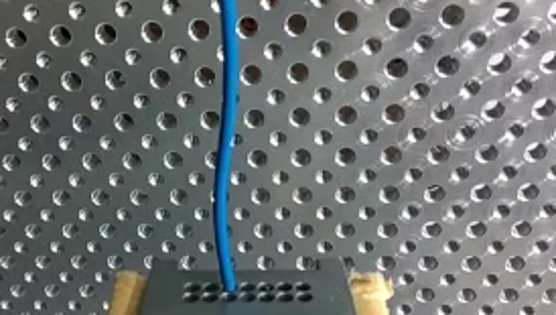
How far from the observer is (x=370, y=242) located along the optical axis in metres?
0.299

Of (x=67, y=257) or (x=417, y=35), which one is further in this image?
(x=67, y=257)

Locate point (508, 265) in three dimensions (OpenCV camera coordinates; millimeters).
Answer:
(112, 52, 302)

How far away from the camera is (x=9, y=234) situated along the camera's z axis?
0.310 meters

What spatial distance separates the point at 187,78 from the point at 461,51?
11.3 centimetres

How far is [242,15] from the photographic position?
0.253 meters

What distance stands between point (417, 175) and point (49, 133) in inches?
6.74

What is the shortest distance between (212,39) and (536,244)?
0.589 feet

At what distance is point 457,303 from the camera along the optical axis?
0.313 meters

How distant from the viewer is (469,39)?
253 millimetres

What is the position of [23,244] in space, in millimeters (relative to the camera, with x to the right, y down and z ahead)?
(-135, 46, 316)

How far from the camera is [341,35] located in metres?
0.254

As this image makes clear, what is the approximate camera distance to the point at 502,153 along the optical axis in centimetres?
27.3

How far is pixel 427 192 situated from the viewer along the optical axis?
28.8 cm

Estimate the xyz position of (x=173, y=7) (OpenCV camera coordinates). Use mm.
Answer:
(-43, -62, 257)

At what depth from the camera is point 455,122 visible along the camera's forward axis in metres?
0.269

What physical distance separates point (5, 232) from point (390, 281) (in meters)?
0.200

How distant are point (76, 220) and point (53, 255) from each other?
0.091 ft

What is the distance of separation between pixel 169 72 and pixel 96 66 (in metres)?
0.032
